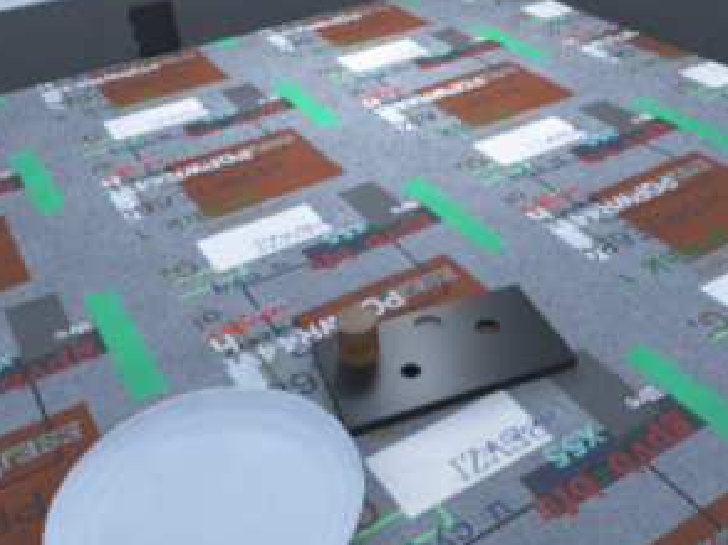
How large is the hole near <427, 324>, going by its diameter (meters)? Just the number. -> 0.022
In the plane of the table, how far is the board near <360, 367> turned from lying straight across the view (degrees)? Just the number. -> 18
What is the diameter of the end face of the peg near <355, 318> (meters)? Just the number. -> 0.032
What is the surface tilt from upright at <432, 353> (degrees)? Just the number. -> 89
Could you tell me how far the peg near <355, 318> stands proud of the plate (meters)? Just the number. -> 0.033
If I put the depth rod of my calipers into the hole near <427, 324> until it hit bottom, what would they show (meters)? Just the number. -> 0.003
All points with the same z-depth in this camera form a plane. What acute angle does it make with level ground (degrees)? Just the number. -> 54
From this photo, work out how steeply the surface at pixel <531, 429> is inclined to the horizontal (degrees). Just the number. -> 0
